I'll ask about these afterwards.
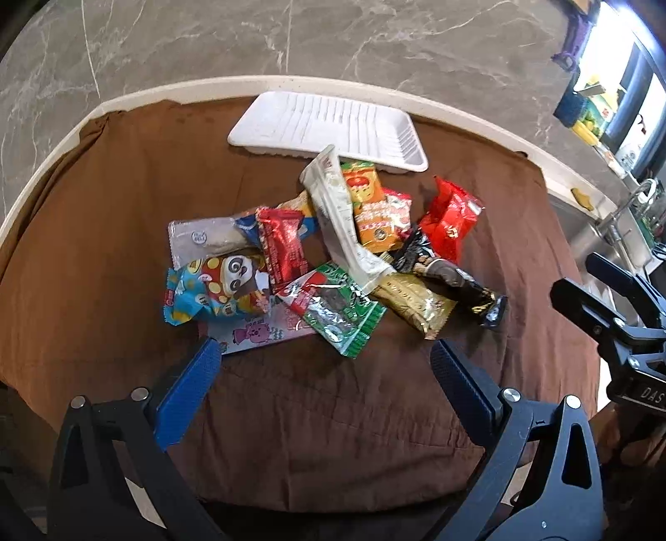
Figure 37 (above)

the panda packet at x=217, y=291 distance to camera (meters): 0.205
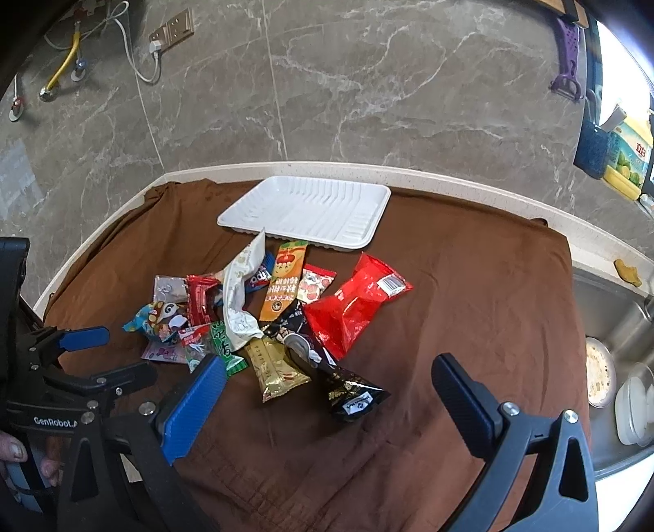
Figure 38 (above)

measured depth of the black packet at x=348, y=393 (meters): 0.198
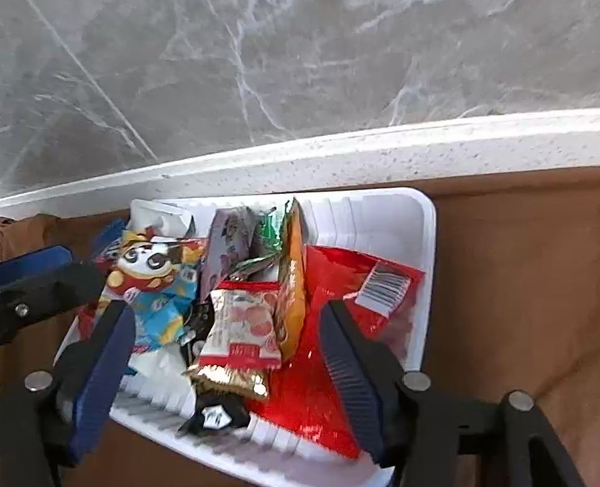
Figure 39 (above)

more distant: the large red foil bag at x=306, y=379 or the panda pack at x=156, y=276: panda pack
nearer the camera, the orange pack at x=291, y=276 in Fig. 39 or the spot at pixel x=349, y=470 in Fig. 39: spot at pixel x=349, y=470 in Fig. 39
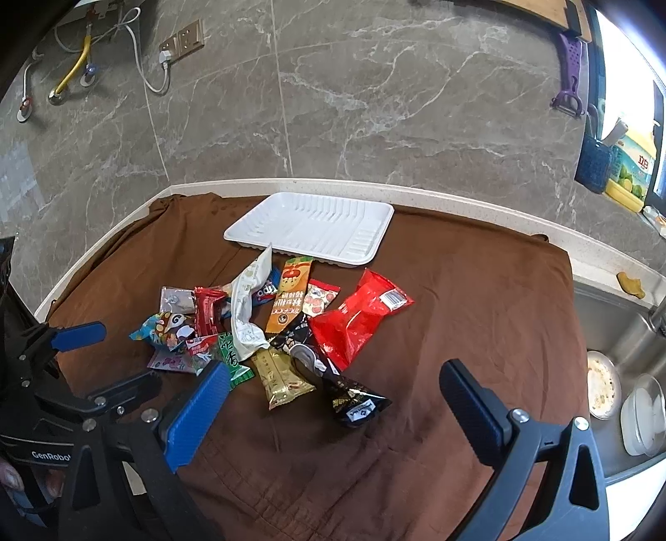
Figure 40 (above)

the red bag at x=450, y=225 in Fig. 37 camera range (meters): 0.267
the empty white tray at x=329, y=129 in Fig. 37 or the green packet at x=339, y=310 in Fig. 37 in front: green packet
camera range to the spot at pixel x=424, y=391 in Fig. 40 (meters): 0.239
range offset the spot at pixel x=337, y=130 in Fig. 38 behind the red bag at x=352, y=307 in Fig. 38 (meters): 0.173
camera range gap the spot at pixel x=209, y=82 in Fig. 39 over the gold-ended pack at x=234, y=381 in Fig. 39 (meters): 0.040
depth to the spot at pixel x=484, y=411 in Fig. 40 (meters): 0.067
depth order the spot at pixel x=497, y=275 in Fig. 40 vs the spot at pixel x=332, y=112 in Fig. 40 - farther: spot at pixel x=332, y=112 in Fig. 40
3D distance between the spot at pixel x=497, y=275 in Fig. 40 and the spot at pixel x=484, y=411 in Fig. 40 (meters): 0.367
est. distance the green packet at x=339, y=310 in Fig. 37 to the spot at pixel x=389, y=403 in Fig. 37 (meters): 0.097
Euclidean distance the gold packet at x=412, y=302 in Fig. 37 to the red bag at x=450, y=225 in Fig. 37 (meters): 0.103
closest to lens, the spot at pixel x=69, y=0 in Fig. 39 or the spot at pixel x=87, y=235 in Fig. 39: spot at pixel x=69, y=0 in Fig. 39
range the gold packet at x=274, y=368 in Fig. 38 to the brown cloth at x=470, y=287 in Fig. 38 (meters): 0.269
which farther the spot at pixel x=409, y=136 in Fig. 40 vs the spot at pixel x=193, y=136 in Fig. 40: spot at pixel x=193, y=136 in Fig. 40
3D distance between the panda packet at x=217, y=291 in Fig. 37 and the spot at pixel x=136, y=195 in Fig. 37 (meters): 0.231
